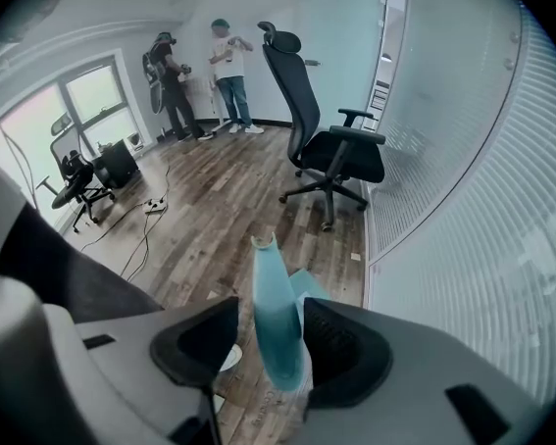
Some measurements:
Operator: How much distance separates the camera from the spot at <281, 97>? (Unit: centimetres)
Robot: 192.6
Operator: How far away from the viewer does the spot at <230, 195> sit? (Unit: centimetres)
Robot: 121.5
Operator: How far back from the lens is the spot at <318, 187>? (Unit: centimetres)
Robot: 106.8
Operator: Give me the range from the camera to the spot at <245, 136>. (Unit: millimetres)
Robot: 2022
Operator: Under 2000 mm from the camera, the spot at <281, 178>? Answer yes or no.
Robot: yes
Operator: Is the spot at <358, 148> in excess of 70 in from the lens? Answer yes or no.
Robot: no
